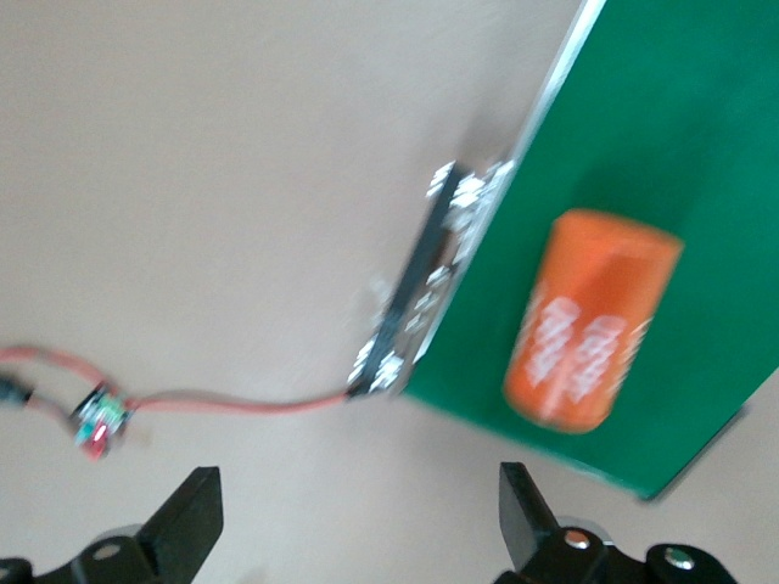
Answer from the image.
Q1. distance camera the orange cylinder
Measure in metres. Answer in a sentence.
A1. From the viewpoint of this photo, the orange cylinder is 0.186 metres away.

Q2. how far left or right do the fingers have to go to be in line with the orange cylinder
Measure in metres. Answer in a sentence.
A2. The lateral move that lines the hand up with the orange cylinder is 0.090 metres right.

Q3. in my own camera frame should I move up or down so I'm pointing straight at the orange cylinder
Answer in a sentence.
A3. In my own camera frame, to point at the orange cylinder I have to go up.

